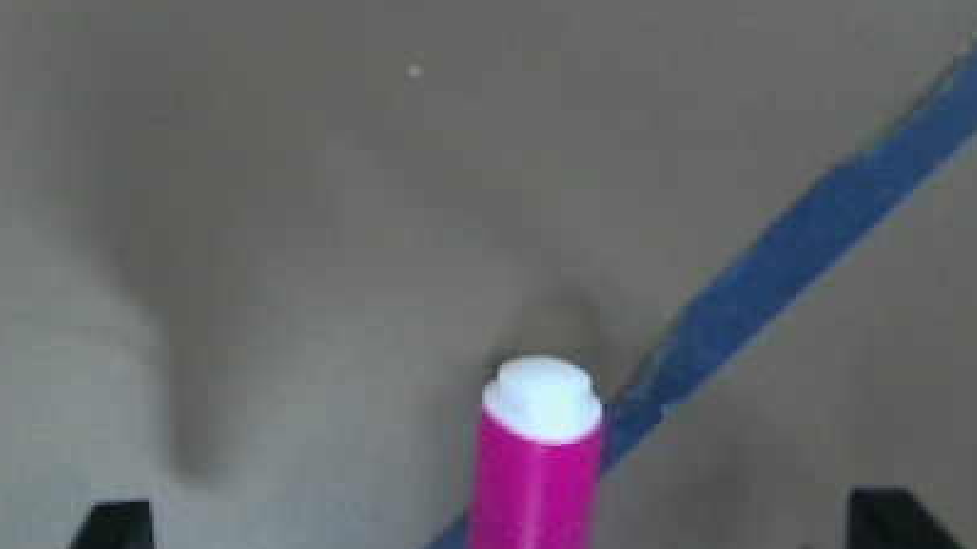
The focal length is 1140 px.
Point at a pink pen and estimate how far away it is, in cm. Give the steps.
Location: (525, 540)
Opposite edges: (467, 523), (589, 536)
Size in the image = sqrt((589 - 467)^2 + (536 - 523)^2) = 123 px
Real size: about 1.6 cm
Distance from the camera = focal length * real size / size in the image = 1140 * 1.6 / 123 = 14.8 cm
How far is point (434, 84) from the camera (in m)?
0.145
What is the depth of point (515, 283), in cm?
15.1
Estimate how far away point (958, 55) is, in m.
0.145
